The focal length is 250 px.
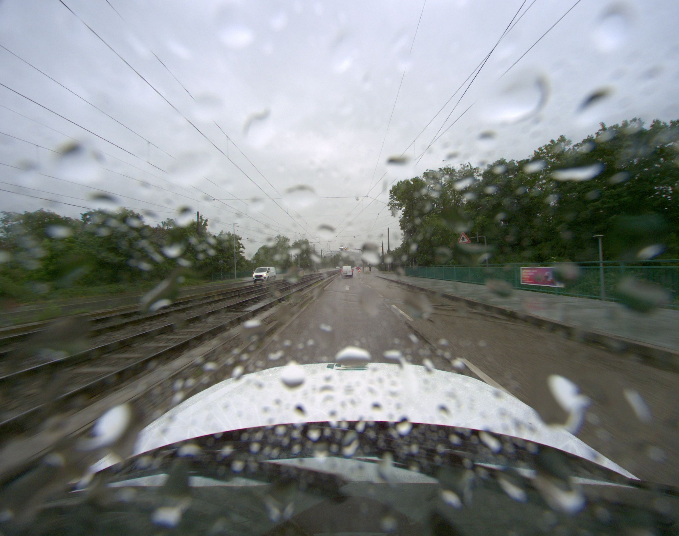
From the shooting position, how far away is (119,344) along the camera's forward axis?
5321 millimetres

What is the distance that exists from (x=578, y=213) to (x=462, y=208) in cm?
1305

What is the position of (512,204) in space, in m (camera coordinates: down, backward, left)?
(-9.20, -38.08, -25.20)

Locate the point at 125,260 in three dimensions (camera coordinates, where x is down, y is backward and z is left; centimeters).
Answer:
(-49, -1949, 1677)

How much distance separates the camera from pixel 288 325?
6.75 metres

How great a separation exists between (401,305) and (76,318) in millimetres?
11354

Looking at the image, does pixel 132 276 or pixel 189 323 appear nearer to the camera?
pixel 189 323

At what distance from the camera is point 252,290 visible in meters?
17.3

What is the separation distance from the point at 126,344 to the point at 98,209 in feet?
105

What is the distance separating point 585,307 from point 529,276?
470 cm

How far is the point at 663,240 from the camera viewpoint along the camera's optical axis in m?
20.3

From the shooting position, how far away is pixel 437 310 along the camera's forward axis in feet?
28.8

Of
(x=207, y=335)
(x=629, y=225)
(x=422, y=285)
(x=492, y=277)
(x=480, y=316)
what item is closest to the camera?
(x=207, y=335)

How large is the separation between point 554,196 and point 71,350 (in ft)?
127

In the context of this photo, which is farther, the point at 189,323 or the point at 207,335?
the point at 189,323

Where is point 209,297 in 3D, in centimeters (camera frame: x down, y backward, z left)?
(174, -1468, 779)

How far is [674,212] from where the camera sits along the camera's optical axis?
809 inches

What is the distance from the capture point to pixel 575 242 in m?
26.3

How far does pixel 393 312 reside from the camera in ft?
27.8

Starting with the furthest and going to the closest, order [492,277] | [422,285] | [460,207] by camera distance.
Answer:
[460,207] → [422,285] → [492,277]

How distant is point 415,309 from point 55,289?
2020cm

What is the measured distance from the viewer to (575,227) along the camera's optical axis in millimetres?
26360

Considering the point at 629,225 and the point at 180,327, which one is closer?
the point at 180,327
